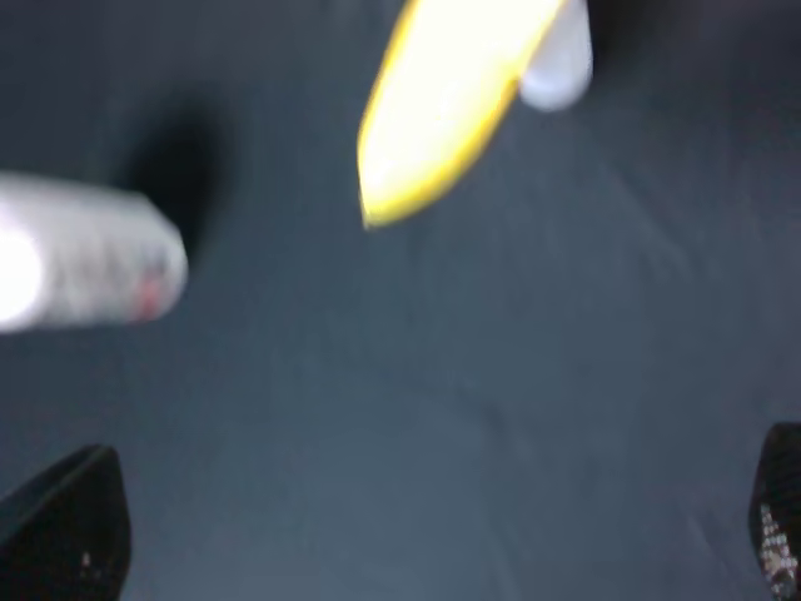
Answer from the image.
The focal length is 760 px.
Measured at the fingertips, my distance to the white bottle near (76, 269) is 25.7 cm.
